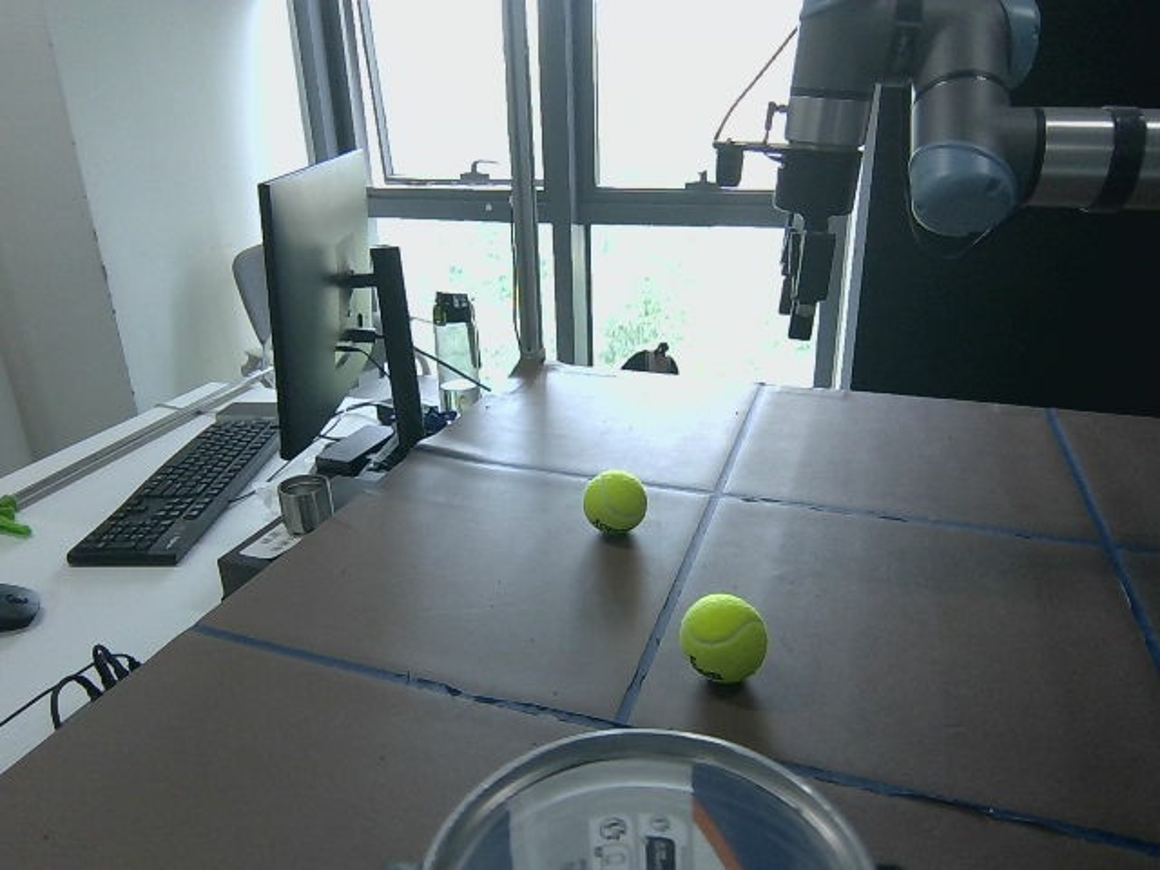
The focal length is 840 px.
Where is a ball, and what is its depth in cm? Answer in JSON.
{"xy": [722, 626], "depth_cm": 64.2}
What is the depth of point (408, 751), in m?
0.605
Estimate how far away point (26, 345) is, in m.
2.238
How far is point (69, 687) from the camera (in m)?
0.767
